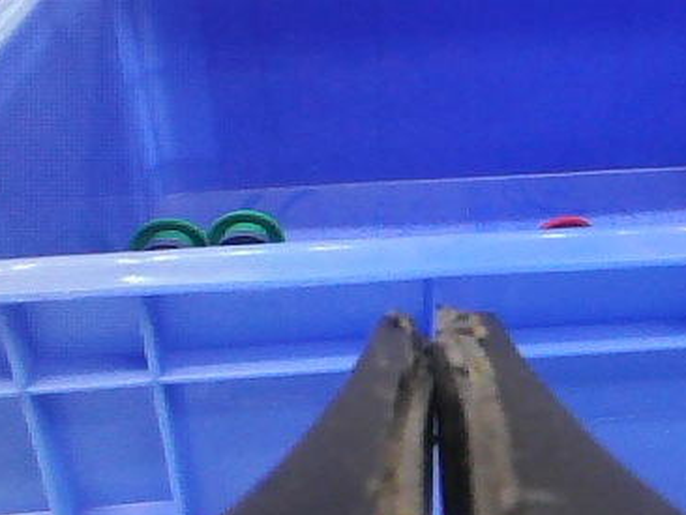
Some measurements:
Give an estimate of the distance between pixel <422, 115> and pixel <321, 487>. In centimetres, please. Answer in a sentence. The Euclidean distance from pixel <422, 115> to pixel <321, 487> measures 46 centimetres.
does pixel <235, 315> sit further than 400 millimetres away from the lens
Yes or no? No
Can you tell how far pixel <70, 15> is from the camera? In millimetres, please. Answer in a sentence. From the viewpoint of this photo, pixel <70, 15> is 401 millimetres away.
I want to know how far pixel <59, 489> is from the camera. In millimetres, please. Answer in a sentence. From the viewpoint of this photo, pixel <59, 489> is 239 millimetres away.
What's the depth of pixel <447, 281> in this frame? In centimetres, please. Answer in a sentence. From the lens, pixel <447, 281> is about 21 centimetres away.
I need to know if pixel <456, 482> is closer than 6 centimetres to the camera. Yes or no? No
